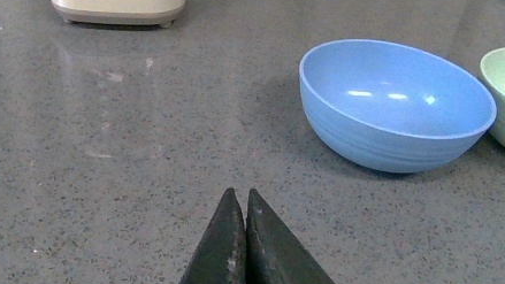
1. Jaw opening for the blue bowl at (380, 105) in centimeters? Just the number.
11.8
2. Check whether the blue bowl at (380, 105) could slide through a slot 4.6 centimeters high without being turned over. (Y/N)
N
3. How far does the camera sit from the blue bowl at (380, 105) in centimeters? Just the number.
37.6
